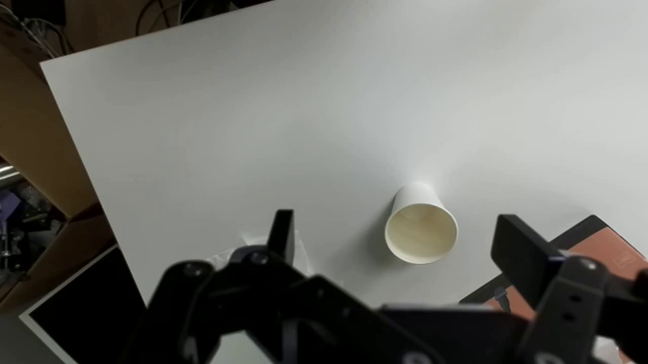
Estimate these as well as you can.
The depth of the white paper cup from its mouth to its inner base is 10 cm.
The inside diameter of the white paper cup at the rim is 8 cm.
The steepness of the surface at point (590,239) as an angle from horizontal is 89 deg.
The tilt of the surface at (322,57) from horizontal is 0 deg.
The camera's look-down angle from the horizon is 67 deg.
